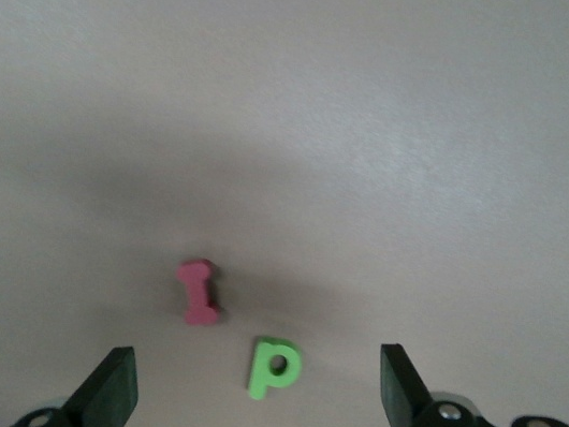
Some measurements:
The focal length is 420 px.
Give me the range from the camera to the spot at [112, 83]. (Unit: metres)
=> I'd say 0.20 metres.
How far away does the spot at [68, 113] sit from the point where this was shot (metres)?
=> Roughly 0.21 metres.
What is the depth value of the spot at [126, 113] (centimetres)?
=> 21 centimetres, roughly.
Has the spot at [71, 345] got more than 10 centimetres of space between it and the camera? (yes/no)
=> Yes
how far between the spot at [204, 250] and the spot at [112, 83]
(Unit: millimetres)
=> Roughly 96 millimetres in a straight line.
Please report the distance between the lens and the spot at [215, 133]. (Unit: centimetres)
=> The spot at [215, 133] sits about 21 centimetres away.
